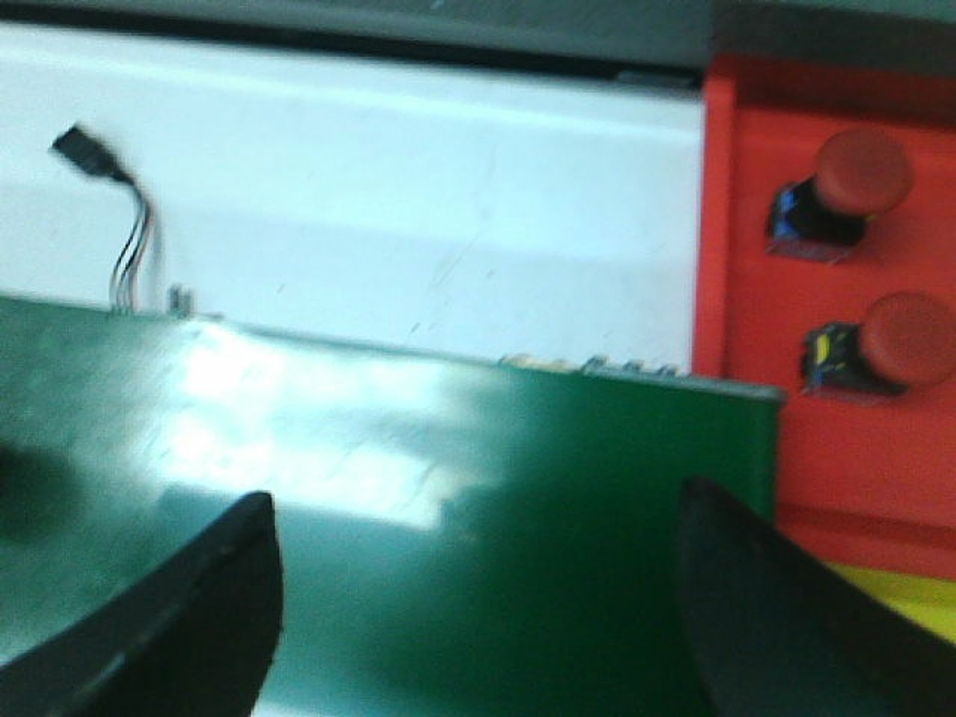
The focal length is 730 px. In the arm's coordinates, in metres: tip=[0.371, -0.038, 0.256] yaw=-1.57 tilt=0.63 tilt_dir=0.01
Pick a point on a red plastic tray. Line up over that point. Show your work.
Red plastic tray: pixel (868, 471)
Where the gripper would land: (491, 546)
Offset right in the picture ≈ 0.177 m
Offset up in the picture ≈ 0.032 m
Picture right, in the arm's axes = (cos(yaw), sin(yaw)) = (cos(-1.57), sin(-1.57)) = (0.001, -1.000)
Picture up, in the arm's axes = (-sin(yaw), cos(yaw)) = (1.000, 0.001)
Move = offset right × picture right + offset up × picture up = 0.177 × (0.001, -1.000) + 0.032 × (1.000, 0.001) = (0.032, -0.177) m
Target = tip + move = (0.371, -0.038) + (0.032, -0.177) = (0.403, -0.215) m
Distance to move = √(0.032² + (-0.177)²) = 0.180 m
Lined up to begin with (within 0.02 m)? 0.180 ≥ 0.02, so no
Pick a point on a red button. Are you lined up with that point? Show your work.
Red button: pixel (864, 175)
Where the gripper would land: (491, 546)
Offset right in the picture ≈ 0.153 m
Offset up in the picture ≈ 0.142 m
Picture right, in the arm's axes = (cos(yaw), sin(yaw)) = (cos(-1.57), sin(-1.57)) = (0.001, -1.000)
Picture up, in the arm's axes = (-sin(yaw), cos(yaw)) = (1.000, 0.001)
Move = offset right × picture right + offset up × picture up = 0.153 × (0.001, -1.000) + 0.142 × (1.000, 0.001) = (0.142, -0.153) m
Target = tip + move = (0.371, -0.038) + (0.142, -0.153) = (0.513, -0.191) m
Distance to move = √(0.142² + (-0.153)²) = 0.209 m
Lined up (within 0.02 m)? 0.209 ≥ 0.02, so no
